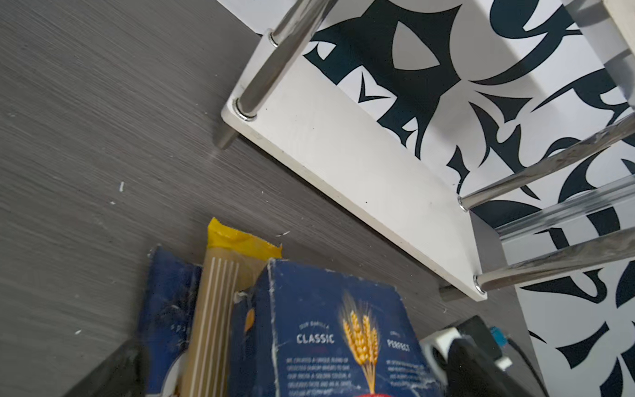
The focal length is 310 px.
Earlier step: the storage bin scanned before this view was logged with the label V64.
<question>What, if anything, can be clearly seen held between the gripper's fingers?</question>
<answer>Nothing clearly visible</answer>
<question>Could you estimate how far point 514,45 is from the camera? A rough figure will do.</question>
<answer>Estimated at 58 cm.</answer>
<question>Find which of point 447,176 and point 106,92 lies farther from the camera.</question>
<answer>Point 447,176 lies farther out.</answer>
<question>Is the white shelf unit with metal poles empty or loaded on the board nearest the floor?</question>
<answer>The visible part of the board is empty.</answer>
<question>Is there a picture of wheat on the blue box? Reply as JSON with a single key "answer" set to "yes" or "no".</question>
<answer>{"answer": "yes"}</answer>
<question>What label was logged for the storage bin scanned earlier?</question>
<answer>V64</answer>
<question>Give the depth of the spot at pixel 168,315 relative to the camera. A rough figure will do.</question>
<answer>Approximately 24 cm.</answer>
